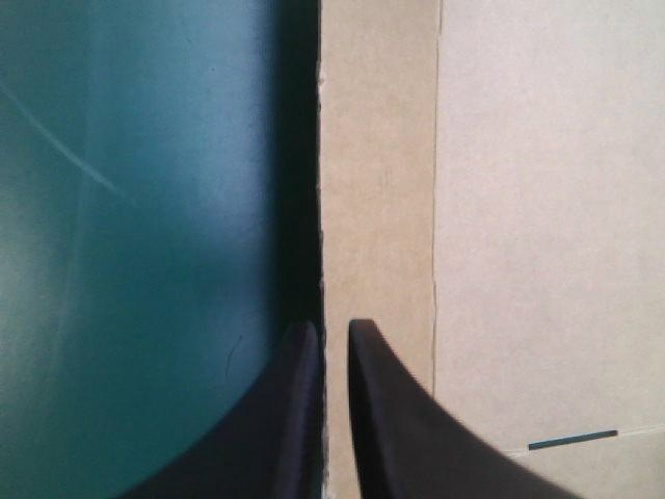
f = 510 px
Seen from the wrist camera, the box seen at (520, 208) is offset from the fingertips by 4 in to the right.
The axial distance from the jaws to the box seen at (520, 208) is 6 in.
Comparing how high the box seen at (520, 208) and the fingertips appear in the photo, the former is higher.
